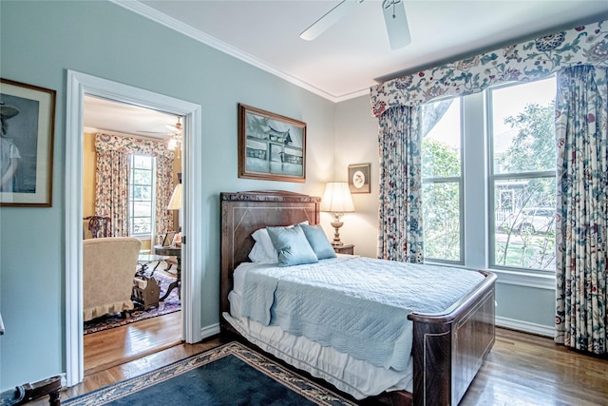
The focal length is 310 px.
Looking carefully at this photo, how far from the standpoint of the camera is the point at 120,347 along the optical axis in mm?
2684

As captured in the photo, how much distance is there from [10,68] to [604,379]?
4475 millimetres

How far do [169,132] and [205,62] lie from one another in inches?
153

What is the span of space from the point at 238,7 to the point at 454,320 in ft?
8.85

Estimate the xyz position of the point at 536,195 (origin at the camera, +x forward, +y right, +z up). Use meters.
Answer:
(3.09, 2.32, 0.08)

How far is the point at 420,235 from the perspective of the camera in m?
3.61

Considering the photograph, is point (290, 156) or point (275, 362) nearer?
point (275, 362)

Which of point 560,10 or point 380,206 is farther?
point 380,206

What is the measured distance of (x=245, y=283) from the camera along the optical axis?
2748 millimetres

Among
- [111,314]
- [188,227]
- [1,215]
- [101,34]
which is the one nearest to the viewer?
[1,215]

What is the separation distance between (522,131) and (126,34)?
3738 millimetres

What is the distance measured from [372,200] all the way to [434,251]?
39.3 inches

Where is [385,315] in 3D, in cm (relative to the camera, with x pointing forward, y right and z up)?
(179, 47, -65)

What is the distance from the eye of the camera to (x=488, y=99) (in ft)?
10.9

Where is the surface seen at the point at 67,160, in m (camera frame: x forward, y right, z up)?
(2.10, -1.60, 0.29)

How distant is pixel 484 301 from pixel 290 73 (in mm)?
3085

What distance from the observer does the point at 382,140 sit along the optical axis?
3.89m

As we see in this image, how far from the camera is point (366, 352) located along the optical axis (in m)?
1.84

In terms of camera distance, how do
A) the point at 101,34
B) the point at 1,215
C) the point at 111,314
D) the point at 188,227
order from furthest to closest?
1. the point at 111,314
2. the point at 188,227
3. the point at 101,34
4. the point at 1,215

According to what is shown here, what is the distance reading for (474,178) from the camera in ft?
11.1

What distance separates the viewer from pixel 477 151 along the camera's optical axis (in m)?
3.36

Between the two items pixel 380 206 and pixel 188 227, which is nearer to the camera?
pixel 188 227

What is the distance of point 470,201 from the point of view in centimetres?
340
